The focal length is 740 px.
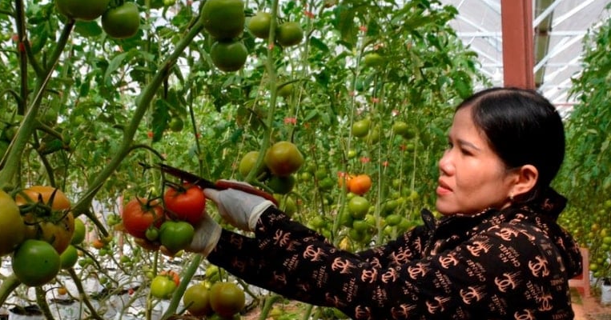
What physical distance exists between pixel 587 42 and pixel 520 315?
753 centimetres

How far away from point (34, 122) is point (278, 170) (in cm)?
52

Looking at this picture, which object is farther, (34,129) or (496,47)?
(496,47)

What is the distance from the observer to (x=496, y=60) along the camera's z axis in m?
12.9

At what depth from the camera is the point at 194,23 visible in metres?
1.06

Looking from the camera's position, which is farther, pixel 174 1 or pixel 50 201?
pixel 174 1

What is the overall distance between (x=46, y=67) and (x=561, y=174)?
6.99m

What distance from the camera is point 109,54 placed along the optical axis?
271 cm

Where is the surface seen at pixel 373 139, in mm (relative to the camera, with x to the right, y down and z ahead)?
(249, -76, 2717)

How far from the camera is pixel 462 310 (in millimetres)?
1191

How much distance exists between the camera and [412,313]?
1.17 metres

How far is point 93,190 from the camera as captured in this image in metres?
0.85

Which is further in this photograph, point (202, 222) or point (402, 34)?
point (402, 34)

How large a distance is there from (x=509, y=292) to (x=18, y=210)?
2.64ft

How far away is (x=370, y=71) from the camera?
2.91 meters

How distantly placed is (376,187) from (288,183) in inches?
87.5

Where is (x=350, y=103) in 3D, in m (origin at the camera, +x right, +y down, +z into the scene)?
(0.19, -0.24, 3.13)

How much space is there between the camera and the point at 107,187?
131 inches

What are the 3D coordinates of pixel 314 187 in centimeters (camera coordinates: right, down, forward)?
(4, 12, 312)

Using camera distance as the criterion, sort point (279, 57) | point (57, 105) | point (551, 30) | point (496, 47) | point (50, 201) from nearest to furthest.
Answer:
point (50, 201)
point (57, 105)
point (279, 57)
point (551, 30)
point (496, 47)

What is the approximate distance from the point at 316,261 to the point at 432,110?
2690 mm

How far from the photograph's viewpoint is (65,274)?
2.90 m

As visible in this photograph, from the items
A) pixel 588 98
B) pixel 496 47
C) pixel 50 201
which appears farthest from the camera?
pixel 496 47
